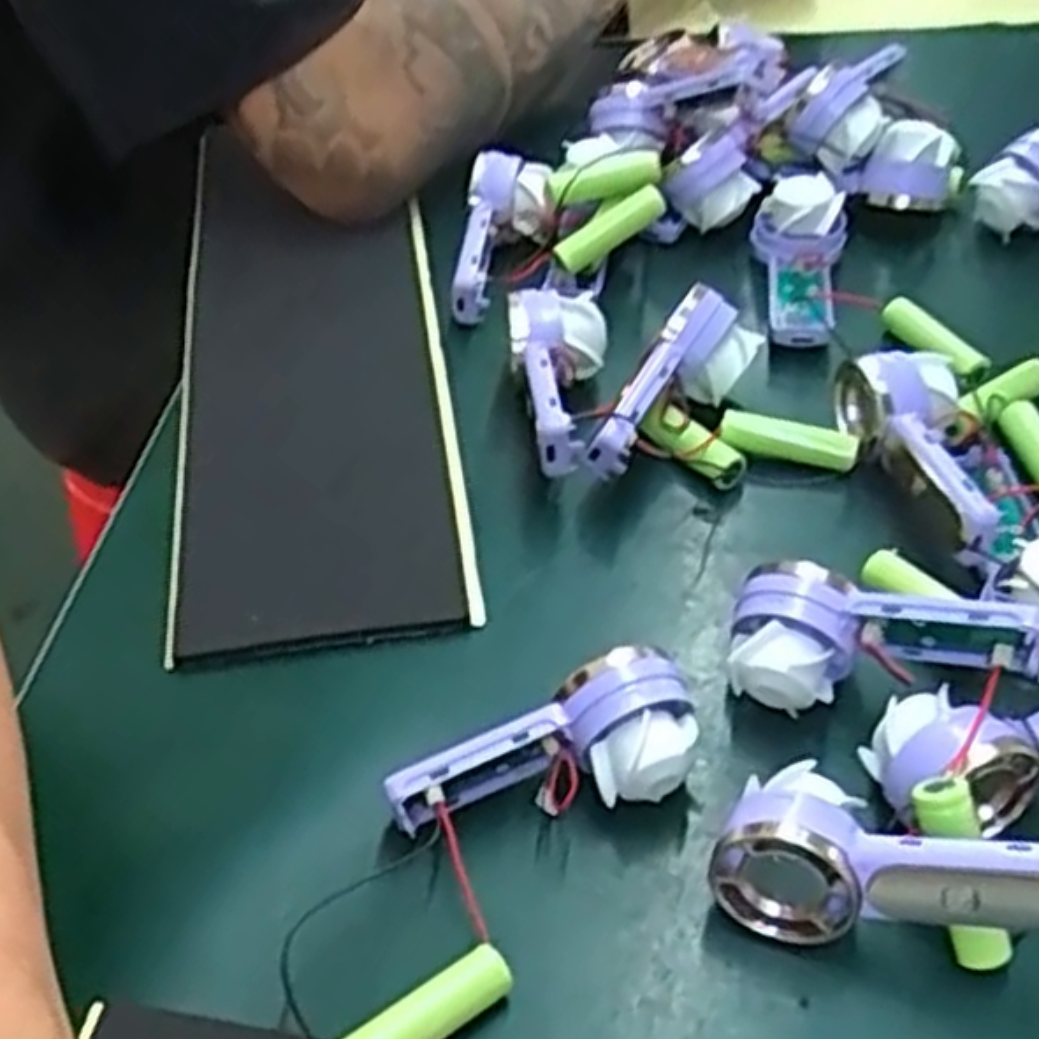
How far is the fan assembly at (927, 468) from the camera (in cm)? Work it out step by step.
Opposite edges: (842, 364), (1014, 555)
Actual size ~ 9.0 cm
Size in pixels = sqrt((1014 - 842)**2 + (555 - 364)**2) = 257 px
Focal length ~ 1250 px
Depth = focal length * actual size / size in pixels = 1250 * 9.0 / 257 = 43.8 cm
